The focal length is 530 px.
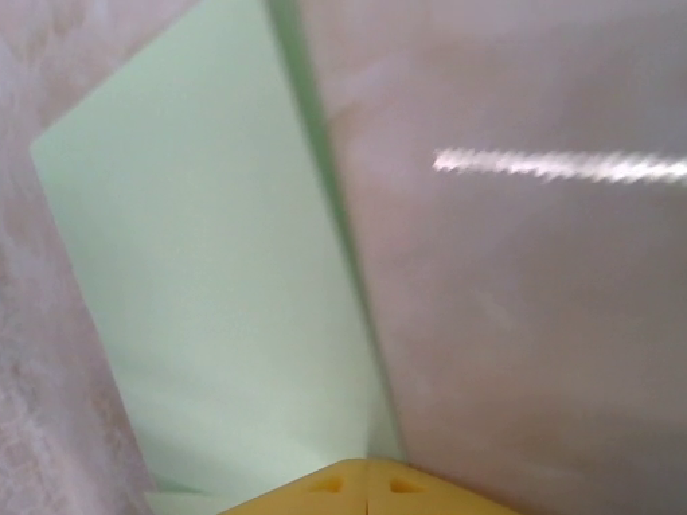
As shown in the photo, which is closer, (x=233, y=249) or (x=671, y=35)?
(x=671, y=35)

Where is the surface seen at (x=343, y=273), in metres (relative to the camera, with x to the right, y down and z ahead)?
(0.000, 0.003, 0.086)

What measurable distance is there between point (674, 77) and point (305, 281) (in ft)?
0.20

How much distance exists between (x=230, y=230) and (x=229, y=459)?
0.06 m

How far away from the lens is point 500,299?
0.07 m

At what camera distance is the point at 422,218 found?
0.07 metres

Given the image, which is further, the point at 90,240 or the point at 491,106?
the point at 90,240

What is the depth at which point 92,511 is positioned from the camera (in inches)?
8.52

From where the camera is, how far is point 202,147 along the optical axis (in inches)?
4.15

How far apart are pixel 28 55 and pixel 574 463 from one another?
16.9 centimetres

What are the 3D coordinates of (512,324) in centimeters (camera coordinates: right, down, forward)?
(2.2, 0.9, 6.7)

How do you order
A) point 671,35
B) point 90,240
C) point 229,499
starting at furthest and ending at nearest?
1. point 90,240
2. point 229,499
3. point 671,35

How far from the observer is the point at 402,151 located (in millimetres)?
73

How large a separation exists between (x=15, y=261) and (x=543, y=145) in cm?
21.2

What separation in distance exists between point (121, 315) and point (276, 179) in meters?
0.08

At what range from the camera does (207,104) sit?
0.332 feet

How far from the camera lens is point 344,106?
0.08 metres

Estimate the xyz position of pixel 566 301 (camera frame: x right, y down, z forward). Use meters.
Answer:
(0.026, 0.005, 0.061)

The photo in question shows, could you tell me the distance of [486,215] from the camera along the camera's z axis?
6.6 centimetres

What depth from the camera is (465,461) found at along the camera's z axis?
7.6 centimetres

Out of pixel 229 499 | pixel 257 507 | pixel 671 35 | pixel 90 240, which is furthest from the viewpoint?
pixel 90 240

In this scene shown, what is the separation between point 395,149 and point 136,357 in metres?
0.11

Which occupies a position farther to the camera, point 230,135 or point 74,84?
point 74,84
